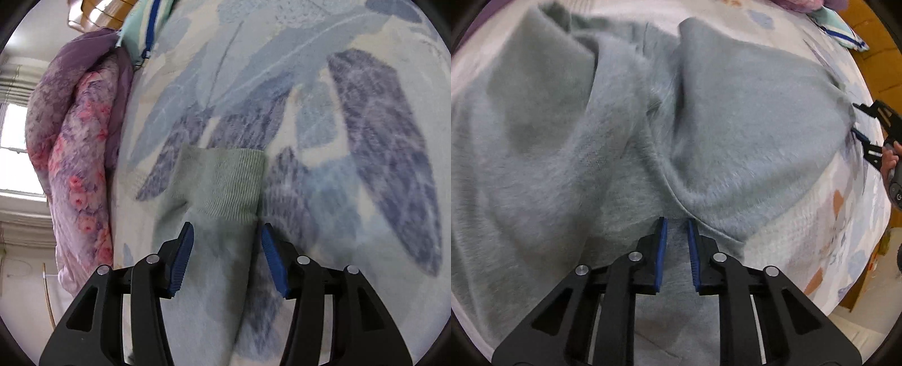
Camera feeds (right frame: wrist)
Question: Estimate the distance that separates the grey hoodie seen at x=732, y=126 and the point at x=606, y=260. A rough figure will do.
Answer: 14 cm.

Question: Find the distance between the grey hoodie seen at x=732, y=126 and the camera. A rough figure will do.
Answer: 13 cm.

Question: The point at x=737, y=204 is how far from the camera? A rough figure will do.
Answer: 12 cm.

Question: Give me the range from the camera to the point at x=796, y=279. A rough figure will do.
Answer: 15 cm.

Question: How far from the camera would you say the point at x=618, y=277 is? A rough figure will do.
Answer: 6 cm.

